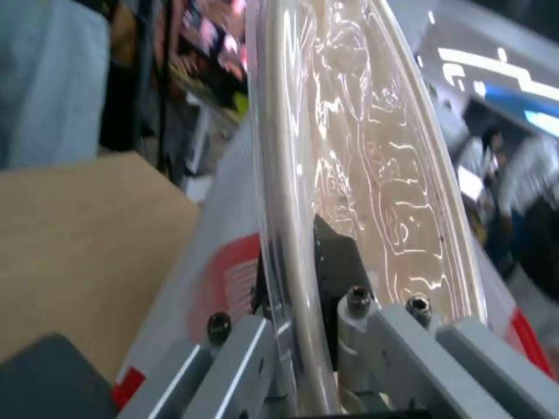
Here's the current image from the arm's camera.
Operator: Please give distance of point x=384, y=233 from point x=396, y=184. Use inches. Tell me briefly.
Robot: Straight-line distance, point x=384, y=233 to point x=396, y=184: 1.0 in.
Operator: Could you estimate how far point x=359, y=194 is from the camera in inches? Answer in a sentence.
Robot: Along the camera's viewing axis, point x=359, y=194 is 7.2 in out.
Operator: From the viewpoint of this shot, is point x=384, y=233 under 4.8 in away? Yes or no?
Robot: no
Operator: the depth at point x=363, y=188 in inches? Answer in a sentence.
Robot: The estimated depth of point x=363, y=188 from the camera is 7.2 in.
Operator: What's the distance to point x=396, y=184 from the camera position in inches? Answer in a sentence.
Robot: From the lens, point x=396, y=184 is about 7.4 in away.
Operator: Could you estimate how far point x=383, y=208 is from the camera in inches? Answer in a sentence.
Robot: Point x=383, y=208 appears at a camera distance of 7.3 in.
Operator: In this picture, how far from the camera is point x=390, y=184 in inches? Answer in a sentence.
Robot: Point x=390, y=184 sits 7.4 in from the camera.
